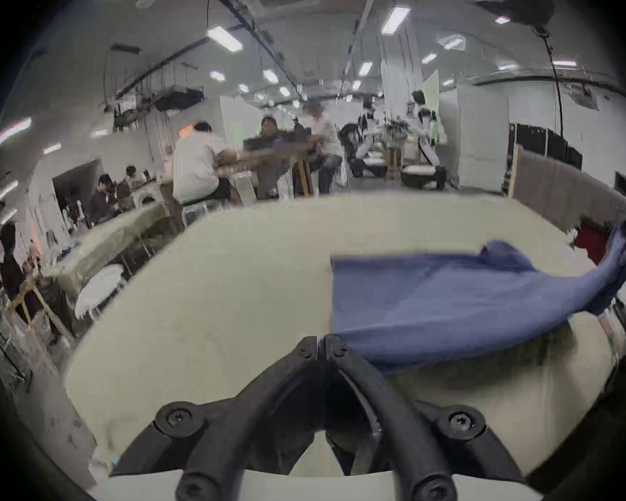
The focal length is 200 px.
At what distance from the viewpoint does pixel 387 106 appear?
14.356 feet

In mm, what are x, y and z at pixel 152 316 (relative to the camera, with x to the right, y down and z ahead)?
(-414, 166, 384)

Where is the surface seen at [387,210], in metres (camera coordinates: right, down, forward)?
(0.303, -0.163, 0.763)

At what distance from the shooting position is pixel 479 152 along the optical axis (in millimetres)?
2097

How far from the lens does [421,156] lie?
8.851ft

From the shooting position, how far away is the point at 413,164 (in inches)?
104.10

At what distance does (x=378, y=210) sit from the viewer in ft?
2.54

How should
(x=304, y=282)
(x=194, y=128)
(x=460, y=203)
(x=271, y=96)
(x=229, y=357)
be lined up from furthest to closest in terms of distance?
(x=271, y=96) → (x=194, y=128) → (x=460, y=203) → (x=304, y=282) → (x=229, y=357)

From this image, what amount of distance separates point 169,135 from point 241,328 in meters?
8.11

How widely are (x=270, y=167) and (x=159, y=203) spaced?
130.4 centimetres

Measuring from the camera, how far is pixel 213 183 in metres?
1.44

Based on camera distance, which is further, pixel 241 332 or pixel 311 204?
pixel 311 204

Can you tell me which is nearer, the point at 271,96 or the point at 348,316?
the point at 348,316

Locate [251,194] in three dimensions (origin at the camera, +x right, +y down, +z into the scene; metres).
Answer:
(-0.861, -0.794, 2.650)

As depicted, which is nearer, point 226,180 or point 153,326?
point 153,326

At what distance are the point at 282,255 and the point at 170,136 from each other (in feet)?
26.14

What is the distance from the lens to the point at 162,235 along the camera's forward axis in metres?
1.69

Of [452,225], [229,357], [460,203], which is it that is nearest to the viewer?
[229,357]

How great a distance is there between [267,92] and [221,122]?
7.797ft

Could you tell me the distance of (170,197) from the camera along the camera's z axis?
1.70 meters

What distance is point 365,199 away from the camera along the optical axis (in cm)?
90.7

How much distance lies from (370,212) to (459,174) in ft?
9.20

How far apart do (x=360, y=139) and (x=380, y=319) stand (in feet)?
12.49
